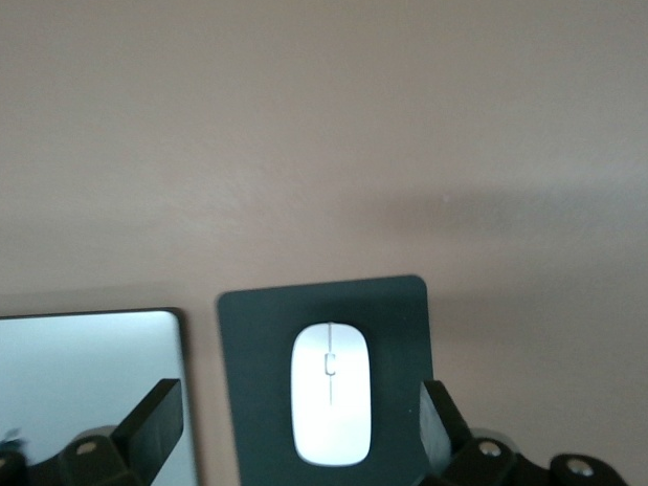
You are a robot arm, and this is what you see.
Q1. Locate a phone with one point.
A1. not in frame

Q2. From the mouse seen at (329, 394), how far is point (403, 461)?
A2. 8.8 centimeters

